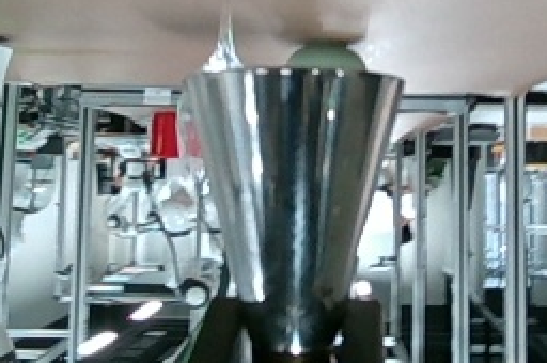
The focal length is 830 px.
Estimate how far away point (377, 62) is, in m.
1.469
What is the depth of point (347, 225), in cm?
13.6
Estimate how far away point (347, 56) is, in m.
1.229
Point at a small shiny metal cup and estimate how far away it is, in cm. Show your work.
Pixel: (291, 139)
Edge pixels: (293, 69), (293, 353)
Apparent span = 353 - 69 = 284 px
Real span: about 4.7 cm
Depth = focal length * real span / apparent span = 830 * 4.7 / 284 = 13.7 cm
